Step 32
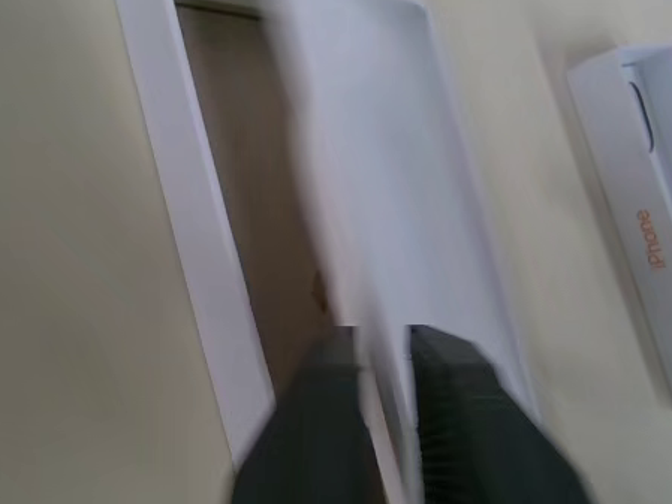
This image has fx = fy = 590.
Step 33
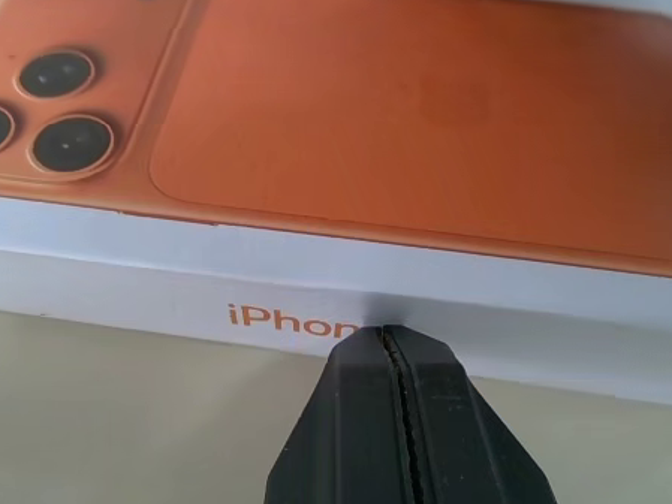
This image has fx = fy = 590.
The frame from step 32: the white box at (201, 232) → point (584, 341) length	18.0cm
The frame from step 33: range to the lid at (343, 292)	8.8cm
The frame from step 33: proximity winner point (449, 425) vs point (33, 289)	point (449, 425)
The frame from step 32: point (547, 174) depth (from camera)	24.5cm
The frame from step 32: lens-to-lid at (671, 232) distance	28.1cm
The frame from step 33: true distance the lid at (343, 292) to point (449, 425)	2.9cm
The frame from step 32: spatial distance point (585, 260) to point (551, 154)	4.7cm
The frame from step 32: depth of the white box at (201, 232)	11.9cm
